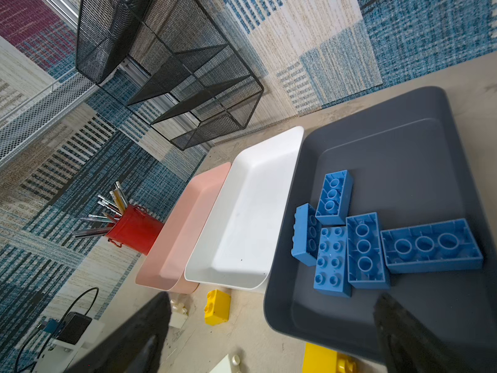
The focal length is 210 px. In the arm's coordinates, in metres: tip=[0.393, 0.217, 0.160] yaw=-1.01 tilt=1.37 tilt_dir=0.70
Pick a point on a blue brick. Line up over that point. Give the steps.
Blue brick: at (439, 246)
Where the gripper would land: (356, 353)
Offset right in the picture ≈ 0.083 m
Offset up in the picture ≈ 0.057 m
Picture right, in the arm's axes = (cos(yaw), sin(yaw)) = (cos(-1.01), sin(-1.01)) = (0.532, -0.847)
Picture up, in the arm's axes = (-sin(yaw), cos(yaw)) = (0.847, 0.532)
Move = offset right * picture right + offset up * picture up = 0.083 * (0.532, -0.847) + 0.057 * (0.847, 0.532) = (0.092, -0.040) m
New position = tip + move = (0.393, 0.217) + (0.092, -0.040) = (0.485, 0.177) m
Length of the move = sqrt(0.092^2 + (-0.040)^2) = 0.100 m
Already lined up (within 0.02 m)? 0.100 >= 0.02, so no
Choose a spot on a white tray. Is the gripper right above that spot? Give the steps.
White tray: at (232, 255)
Where the gripper would land: (356, 353)
Offset right in the picture ≈ -0.180 m
Offset up in the picture ≈ 0.157 m
Picture right, in the arm's axes = (cos(yaw), sin(yaw)) = (cos(-1.01), sin(-1.01)) = (0.532, -0.847)
Picture up, in the arm's axes = (-sin(yaw), cos(yaw)) = (0.847, 0.532)
Move = offset right * picture right + offset up * picture up = -0.180 * (0.532, -0.847) + 0.157 * (0.847, 0.532) = (0.037, 0.236) m
New position = tip + move = (0.393, 0.217) + (0.037, 0.236) = (0.430, 0.453) m
Length of the move = sqrt(0.037^2 + 0.236^2) = 0.239 m
Lined up (within 0.02 m)? 0.239 >= 0.02, so no
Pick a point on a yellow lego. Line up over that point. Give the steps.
Yellow lego: at (217, 299)
Where the gripper would land: (356, 353)
Offset right in the picture ≈ -0.176 m
Offset up in the picture ≈ 0.083 m
Picture right, in the arm's axes = (cos(yaw), sin(yaw)) = (cos(-1.01), sin(-1.01)) = (0.532, -0.847)
Picture up, in the arm's axes = (-sin(yaw), cos(yaw)) = (0.847, 0.532)
Move = offset right * picture right + offset up * picture up = -0.176 * (0.532, -0.847) + 0.083 * (0.847, 0.532) = (-0.023, 0.193) m
New position = tip + move = (0.393, 0.217) + (-0.023, 0.193) = (0.370, 0.410) m
Length of the move = sqrt((-0.023)^2 + 0.193^2) = 0.194 m
Already lined up (within 0.02 m)? 0.194 >= 0.02, so no
